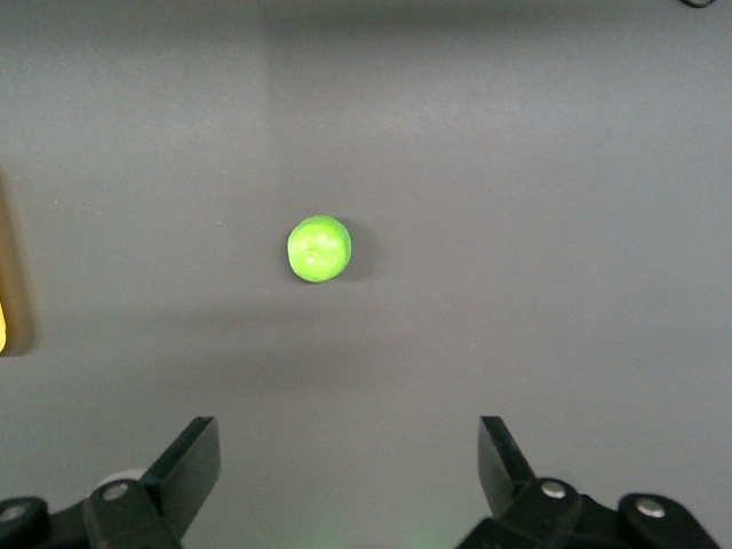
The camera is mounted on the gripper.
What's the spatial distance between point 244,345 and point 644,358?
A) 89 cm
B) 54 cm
B) 54 cm
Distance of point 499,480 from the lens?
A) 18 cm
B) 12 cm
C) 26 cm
B) 12 cm
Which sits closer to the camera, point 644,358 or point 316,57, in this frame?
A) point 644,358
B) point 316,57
B) point 316,57
